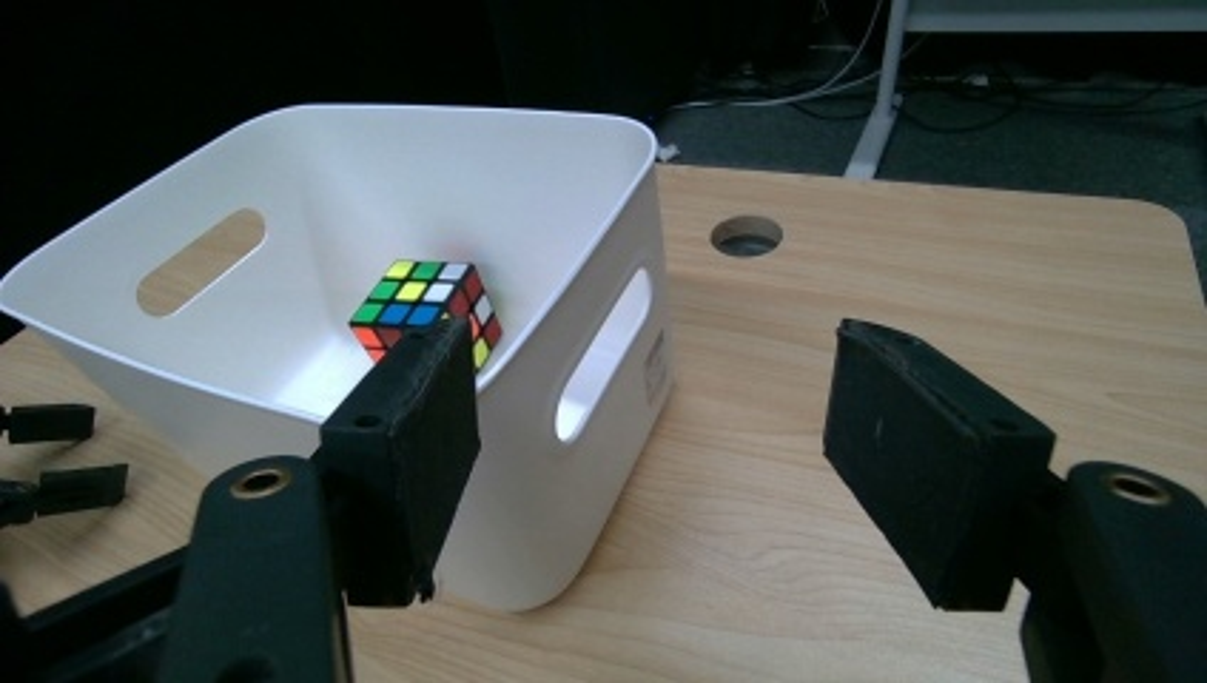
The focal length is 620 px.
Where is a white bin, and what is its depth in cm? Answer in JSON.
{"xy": [513, 192], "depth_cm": 32.7}
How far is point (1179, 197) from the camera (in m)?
1.316
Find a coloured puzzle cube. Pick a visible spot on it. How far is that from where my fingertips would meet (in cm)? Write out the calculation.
Where the fingertips would meet: at (651, 377), depth ≈ 11.2 cm
Coloured puzzle cube: at (428, 291), depth ≈ 34.6 cm
Ahead = object depth - fingertip depth = 34.6 - 11.2 = 23.4 cm
Right of the fingertips ≈ -10.6 cm
Down from the fingertips ≈ -3.4 cm
Straight-line distance = √(ahead² + right² + down²) = √(23.4² + (-10.6)² + (-3.4)²) = 25.9 cm
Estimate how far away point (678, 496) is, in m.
0.300
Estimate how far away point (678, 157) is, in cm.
174.5
